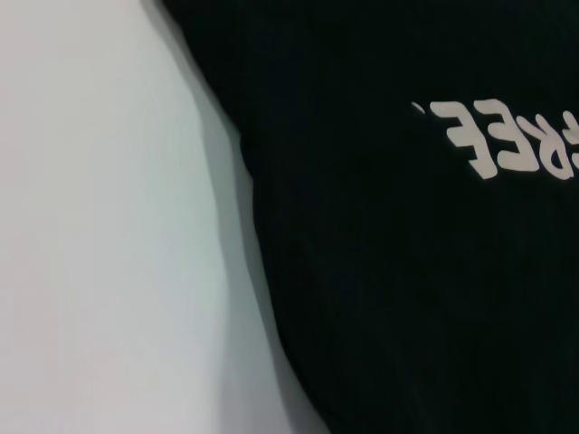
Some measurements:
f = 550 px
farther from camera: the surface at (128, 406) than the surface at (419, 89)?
no
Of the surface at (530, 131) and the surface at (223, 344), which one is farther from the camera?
the surface at (530, 131)
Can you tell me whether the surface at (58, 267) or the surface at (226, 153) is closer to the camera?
the surface at (58, 267)
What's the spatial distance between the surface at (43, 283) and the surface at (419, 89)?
roughly 9.1 inches
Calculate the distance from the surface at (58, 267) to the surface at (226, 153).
roughly 3.4 inches
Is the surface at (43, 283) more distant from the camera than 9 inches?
no
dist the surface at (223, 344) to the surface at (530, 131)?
roughly 10.2 inches
